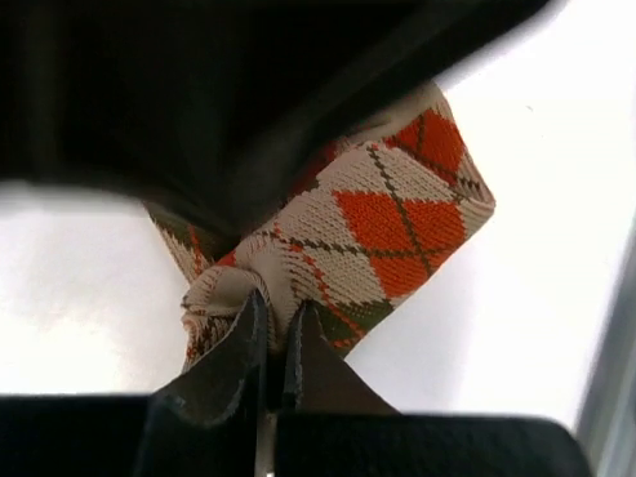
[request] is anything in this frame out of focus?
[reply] Yes, the dark shape at the top is blurry.
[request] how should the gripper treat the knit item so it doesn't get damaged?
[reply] Pinch a fold gently and lift slowly so the knit doesn't snag or stretch.
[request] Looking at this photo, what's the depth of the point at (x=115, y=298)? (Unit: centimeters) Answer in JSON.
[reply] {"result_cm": 17.2}
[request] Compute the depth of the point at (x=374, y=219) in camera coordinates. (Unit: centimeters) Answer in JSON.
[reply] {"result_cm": 14.5}
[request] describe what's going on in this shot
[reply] A beige knit item with a red and dark green argyle pattern is bunched up at the tips of a black gripper. It's over a plain white surface. A large dark blurry shape covers much of the top left.
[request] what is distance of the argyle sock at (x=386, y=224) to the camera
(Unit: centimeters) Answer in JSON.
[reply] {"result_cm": 14.5}
